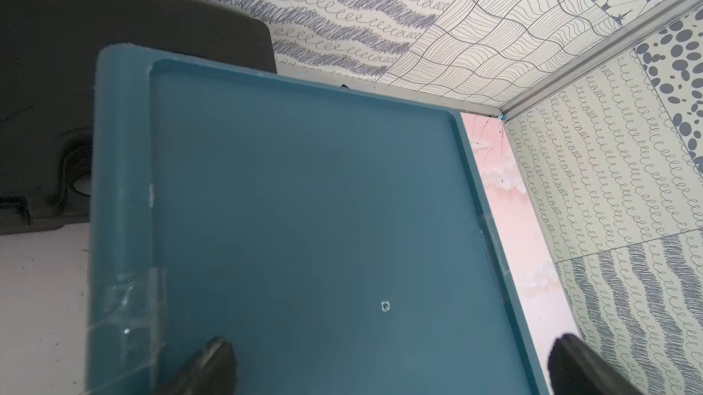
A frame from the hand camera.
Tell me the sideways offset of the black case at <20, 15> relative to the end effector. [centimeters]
left: 26.2
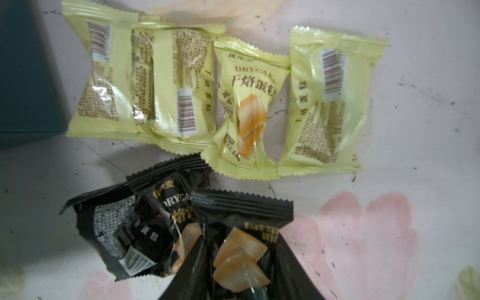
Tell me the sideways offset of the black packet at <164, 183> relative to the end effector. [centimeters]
left: 4.5
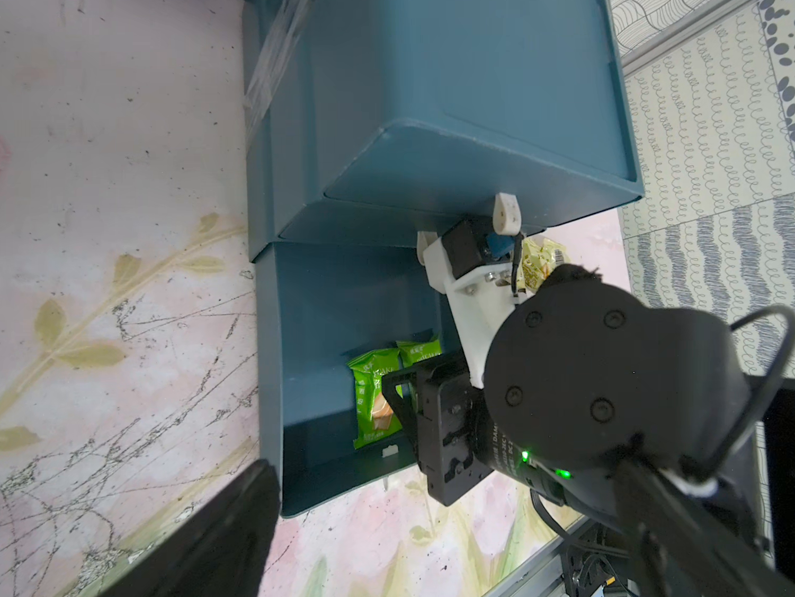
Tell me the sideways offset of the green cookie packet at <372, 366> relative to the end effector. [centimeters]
left: 6.6
